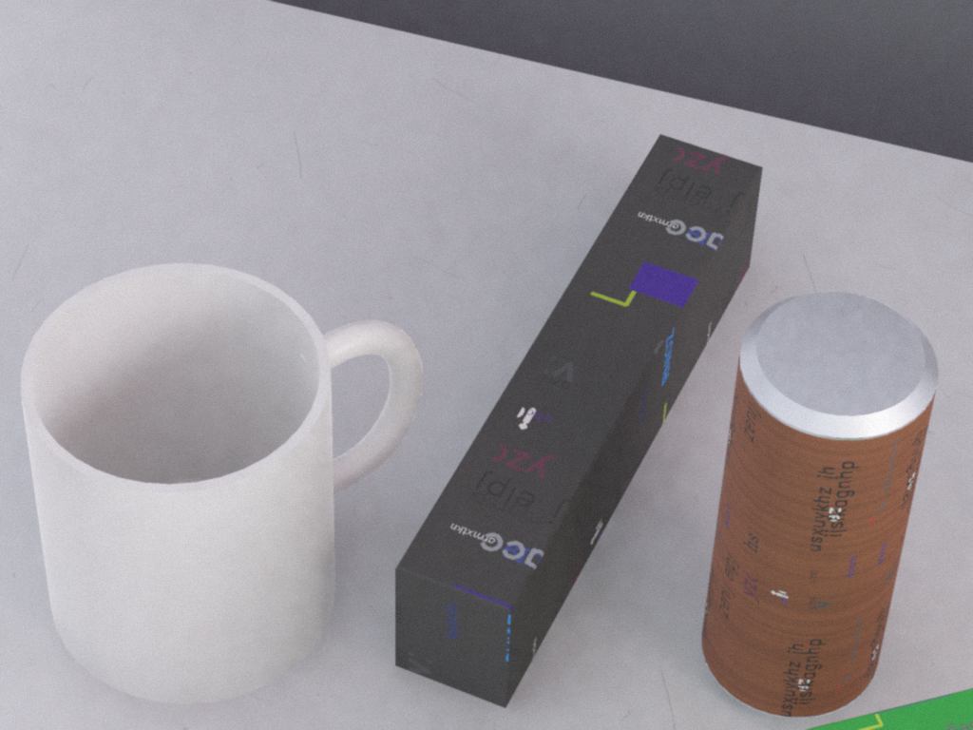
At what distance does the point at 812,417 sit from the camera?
0.751 metres

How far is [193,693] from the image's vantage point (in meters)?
0.843

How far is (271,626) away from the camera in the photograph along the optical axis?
834 mm

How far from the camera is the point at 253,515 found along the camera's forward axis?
2.599 feet

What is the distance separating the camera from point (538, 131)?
3.333 feet

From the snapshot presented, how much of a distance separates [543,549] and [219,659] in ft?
0.325

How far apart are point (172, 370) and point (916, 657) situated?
239mm

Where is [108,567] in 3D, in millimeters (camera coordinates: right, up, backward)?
(-106, -57, -805)

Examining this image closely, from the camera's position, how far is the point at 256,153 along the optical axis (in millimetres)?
1005

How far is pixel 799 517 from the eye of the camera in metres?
0.777

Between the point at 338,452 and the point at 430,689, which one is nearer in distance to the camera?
the point at 430,689

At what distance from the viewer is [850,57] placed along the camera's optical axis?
1.051 meters

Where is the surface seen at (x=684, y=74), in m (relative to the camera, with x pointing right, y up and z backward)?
(0.075, 0.109, -1.082)

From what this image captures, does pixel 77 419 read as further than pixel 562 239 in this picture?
No

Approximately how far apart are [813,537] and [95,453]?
22.6 centimetres

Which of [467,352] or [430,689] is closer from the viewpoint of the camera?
[430,689]

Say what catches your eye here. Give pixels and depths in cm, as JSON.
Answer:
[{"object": "can", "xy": [815, 500], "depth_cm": 77.0}]

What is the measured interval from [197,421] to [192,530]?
0.096 m
